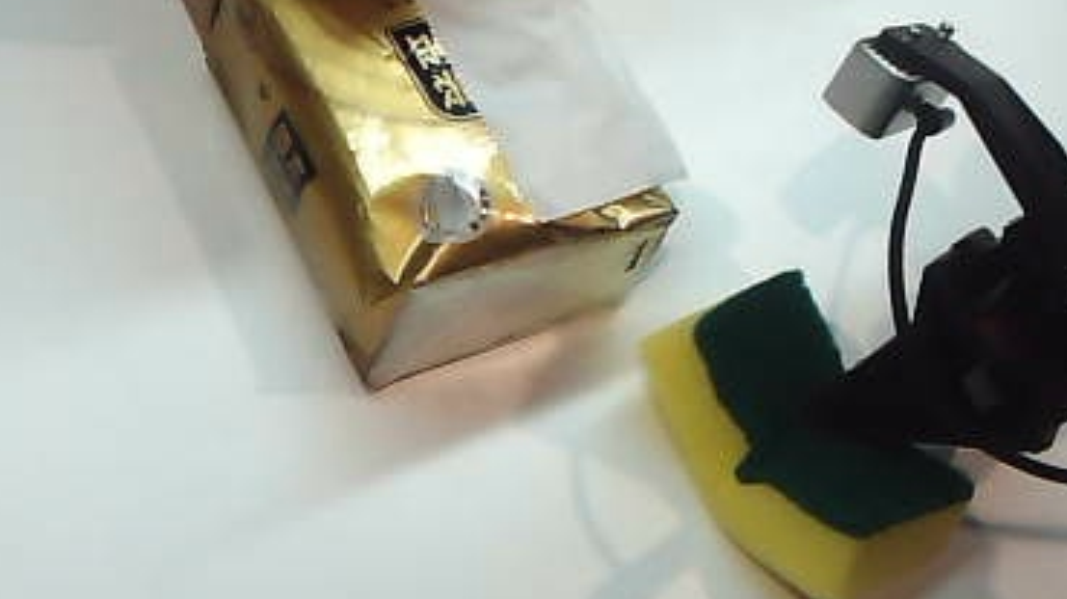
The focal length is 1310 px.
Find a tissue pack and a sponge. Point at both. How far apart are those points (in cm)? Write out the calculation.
Tissue pack: at (432, 253), depth ≈ 37.1 cm
Sponge: at (837, 513), depth ≈ 38.8 cm
Difference across the image ≈ 14.2 cm
Depth difference = 38.8 − 37.1 = 1.7 cm
Total distance = √(difference across the image² + depth difference²) = √(14.2² + 1.7²) = 14.3 cm
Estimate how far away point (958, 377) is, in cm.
37.9
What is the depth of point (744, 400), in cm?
41.0
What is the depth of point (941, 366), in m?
0.38
